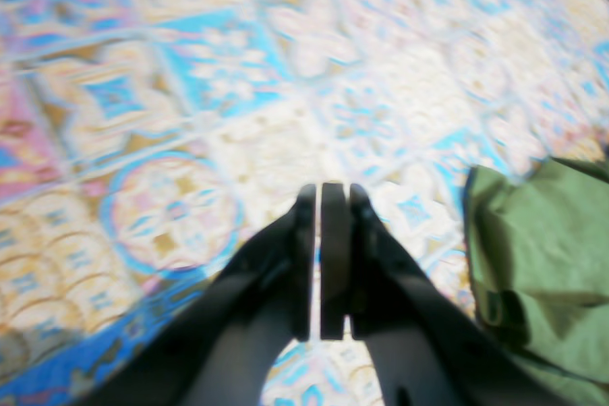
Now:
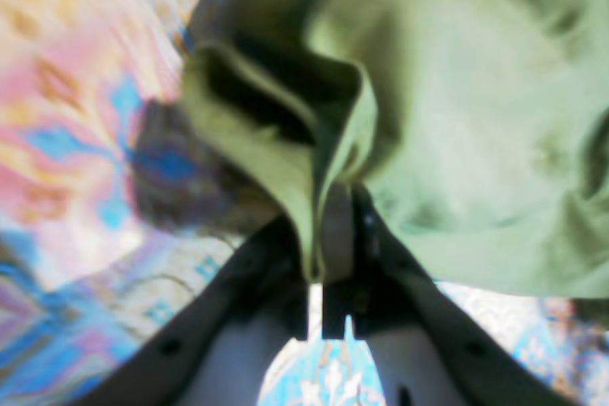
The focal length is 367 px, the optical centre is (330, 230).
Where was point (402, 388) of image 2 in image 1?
on the gripper
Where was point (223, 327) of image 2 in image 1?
on the gripper
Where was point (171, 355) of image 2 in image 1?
on the gripper
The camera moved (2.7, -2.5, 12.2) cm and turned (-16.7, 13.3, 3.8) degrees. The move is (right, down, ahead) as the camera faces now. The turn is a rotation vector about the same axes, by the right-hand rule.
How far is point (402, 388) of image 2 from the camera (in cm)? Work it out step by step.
Same point in image 1: it moves with the camera, so can't triangulate
Estimated depth: about 8.0 cm
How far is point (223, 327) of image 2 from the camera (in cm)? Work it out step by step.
Same point in image 1: it moves with the camera, so can't triangulate
Estimated depth: about 6.7 cm
